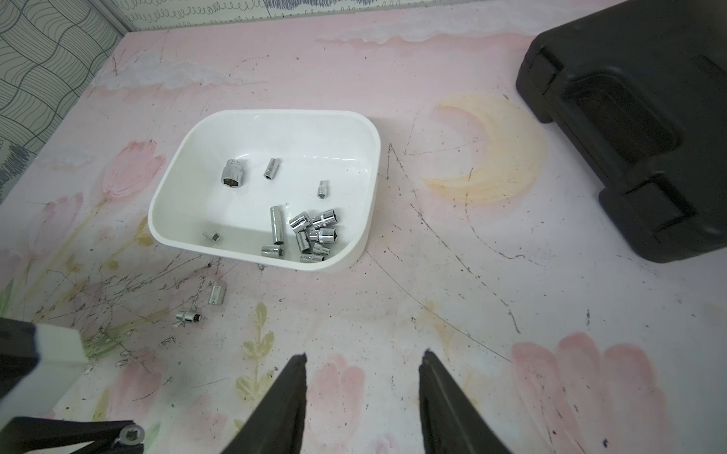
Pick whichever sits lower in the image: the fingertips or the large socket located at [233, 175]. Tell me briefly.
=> In the image, the fingertips appear lower than the large socket located at [233, 175].
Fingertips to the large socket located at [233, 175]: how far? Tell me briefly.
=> I'd put it at 31.1 centimeters.
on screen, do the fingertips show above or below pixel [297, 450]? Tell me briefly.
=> In the photo, the fingertips are above pixel [297, 450].
